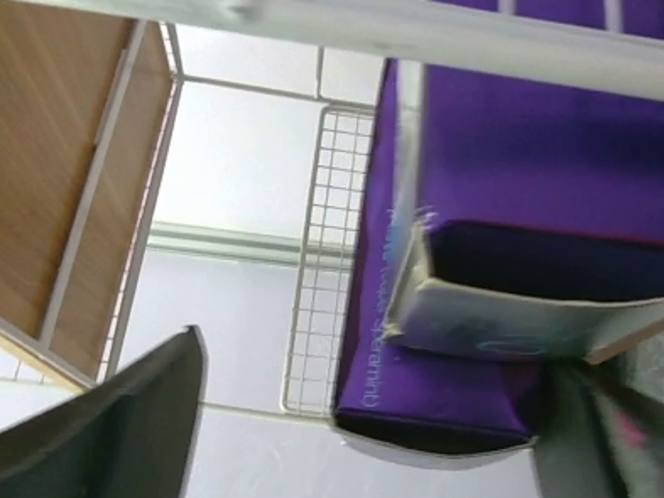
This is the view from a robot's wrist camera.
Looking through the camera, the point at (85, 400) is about 10.3 centimetres away.
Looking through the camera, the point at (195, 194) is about 79.8 centimetres away.
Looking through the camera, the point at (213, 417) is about 80.9 centimetres away.
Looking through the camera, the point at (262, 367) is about 83.6 centimetres away.
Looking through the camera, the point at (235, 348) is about 84.4 centimetres away.
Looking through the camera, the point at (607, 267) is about 7.3 centimetres away.
